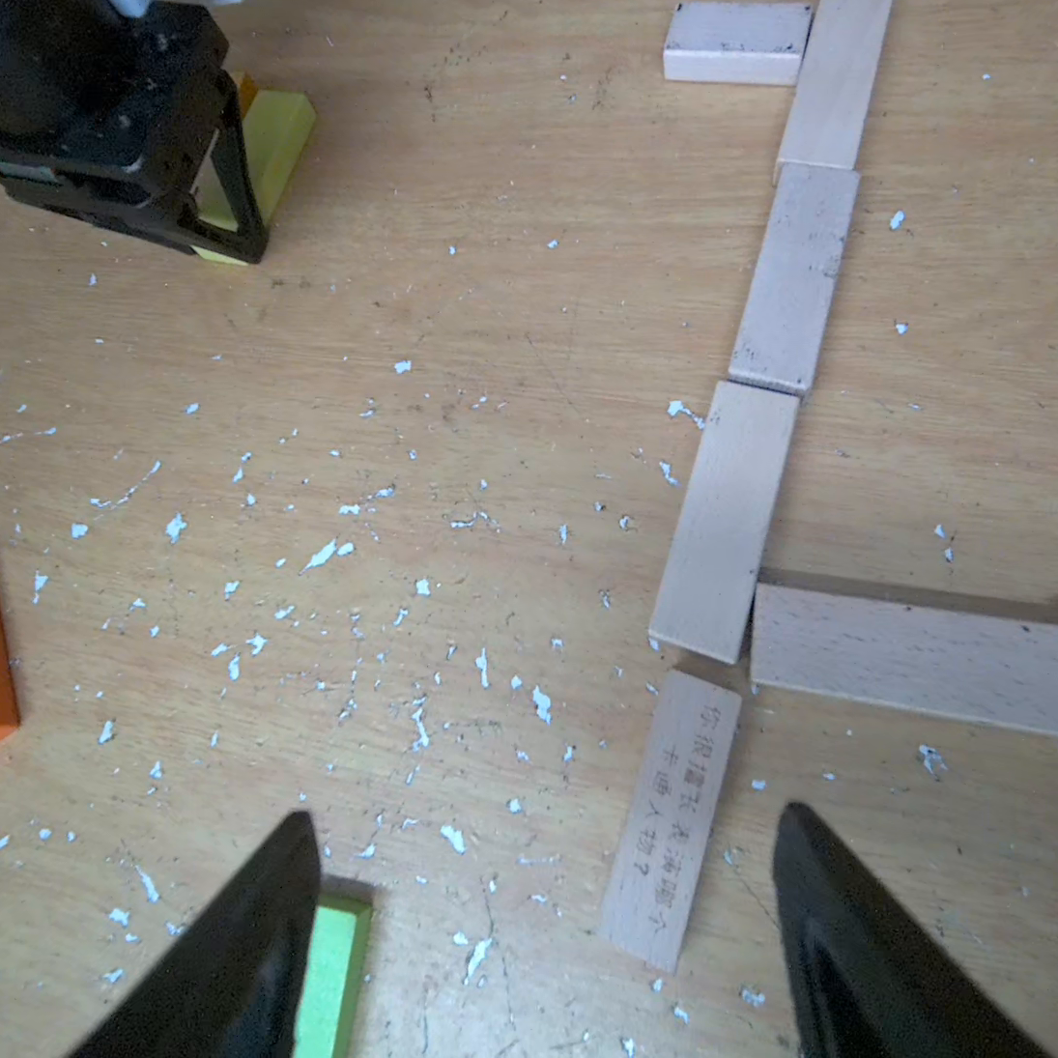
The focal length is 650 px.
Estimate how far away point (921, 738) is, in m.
0.20
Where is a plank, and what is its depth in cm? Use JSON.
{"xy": [697, 709], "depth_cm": 20.4}
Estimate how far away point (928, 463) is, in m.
0.23
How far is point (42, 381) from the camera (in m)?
0.32
